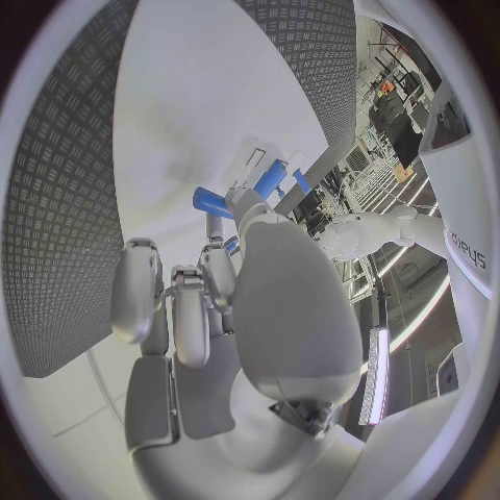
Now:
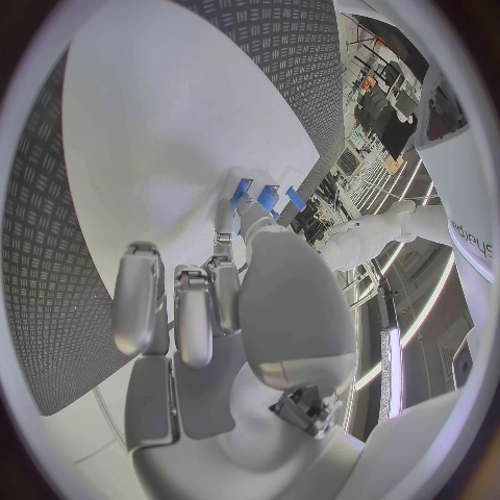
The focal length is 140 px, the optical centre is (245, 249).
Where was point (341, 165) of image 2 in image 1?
[350, 162]
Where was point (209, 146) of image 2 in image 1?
[233, 114]
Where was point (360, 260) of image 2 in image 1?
[357, 253]
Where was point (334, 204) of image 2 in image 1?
[338, 198]
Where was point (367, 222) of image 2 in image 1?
[367, 218]
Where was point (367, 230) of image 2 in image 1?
[367, 226]
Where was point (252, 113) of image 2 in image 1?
[271, 92]
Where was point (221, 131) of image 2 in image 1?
[244, 103]
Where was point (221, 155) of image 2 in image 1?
[241, 124]
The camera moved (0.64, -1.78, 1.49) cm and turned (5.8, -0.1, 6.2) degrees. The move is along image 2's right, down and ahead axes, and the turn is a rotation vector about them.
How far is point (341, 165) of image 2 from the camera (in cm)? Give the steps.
Match in image 1: (350, 162)
Lens distortion: too large to triangulate
Estimated depth ~ 209.3 cm
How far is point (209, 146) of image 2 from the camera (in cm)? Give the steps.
Match in image 1: (233, 114)
Lens distortion: too large to triangulate
Estimated depth ~ 8.3 cm
